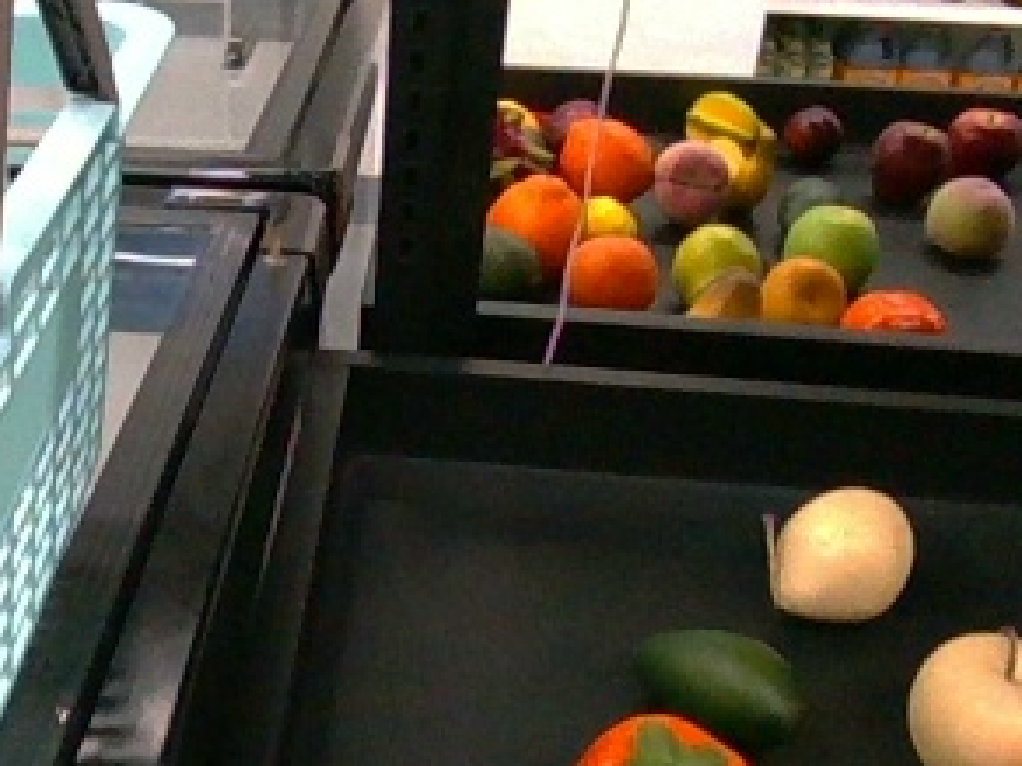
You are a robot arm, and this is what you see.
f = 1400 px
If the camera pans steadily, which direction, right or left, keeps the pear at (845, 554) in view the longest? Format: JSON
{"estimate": "right"}
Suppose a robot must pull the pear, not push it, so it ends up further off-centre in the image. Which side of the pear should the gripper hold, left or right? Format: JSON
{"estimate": "right"}
